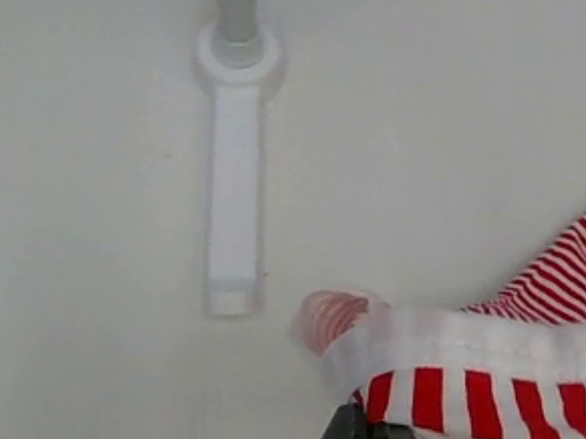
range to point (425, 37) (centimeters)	58.7
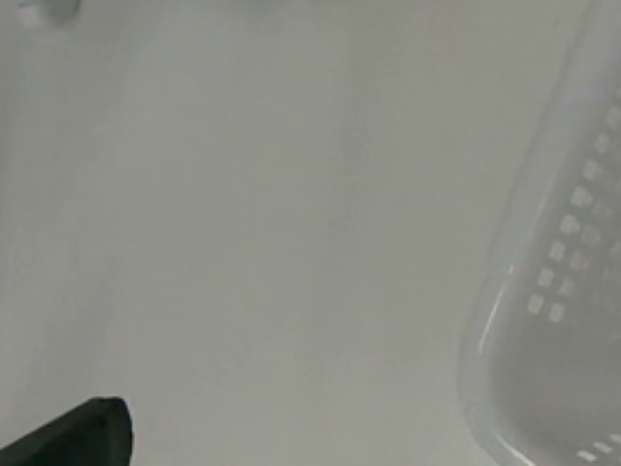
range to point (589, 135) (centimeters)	31.2
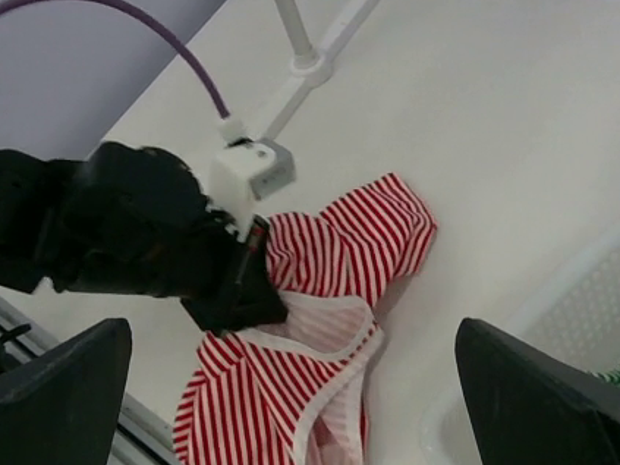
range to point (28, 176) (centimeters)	35.0
